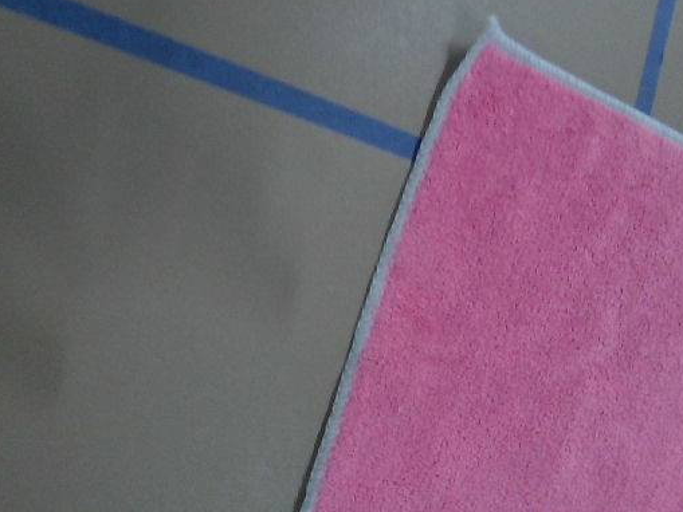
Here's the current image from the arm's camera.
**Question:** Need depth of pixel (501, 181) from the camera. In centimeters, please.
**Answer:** 22.6 cm

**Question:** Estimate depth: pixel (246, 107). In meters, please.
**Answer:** 0.191 m

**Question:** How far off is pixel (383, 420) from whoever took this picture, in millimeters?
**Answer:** 213 mm

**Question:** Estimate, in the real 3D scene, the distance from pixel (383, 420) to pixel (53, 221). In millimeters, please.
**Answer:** 122 mm

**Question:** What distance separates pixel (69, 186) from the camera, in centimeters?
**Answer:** 17.3 cm

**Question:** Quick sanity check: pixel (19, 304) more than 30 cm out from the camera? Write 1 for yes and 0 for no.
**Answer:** 0

